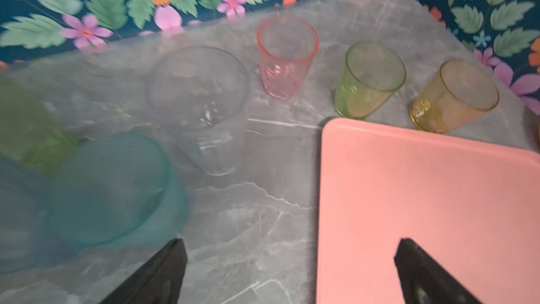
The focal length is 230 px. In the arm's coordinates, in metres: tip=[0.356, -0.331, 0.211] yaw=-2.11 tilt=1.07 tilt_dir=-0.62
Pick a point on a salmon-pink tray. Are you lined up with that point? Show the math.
Salmon-pink tray: pixel (477, 199)
Going straight down, the gripper lands at: (266, 275)
Gap right in the picture ≈ 0.300 m
Gap up in the picture ≈ 0.085 m
Picture right, in the arm's axes = (cos(yaw), sin(yaw)) = (cos(-2.11), sin(-2.11)) = (-0.513, -0.858)
Picture up, in the arm's axes = (-sin(yaw), cos(yaw)) = (0.858, -0.513)
Move = gap right × picture right + gap up × picture up = 0.300 × (-0.513, -0.858) + 0.085 × (0.858, -0.513) = (-0.081, -0.301) m
Target = tip + move = (0.356, -0.331) + (-0.081, -0.301) = (0.275, -0.632) m
Length of the move = √((-0.081)² + (-0.301)²) = 0.312 m
Lined up (within 0.02 m)? 0.312 ≥ 0.02, so no
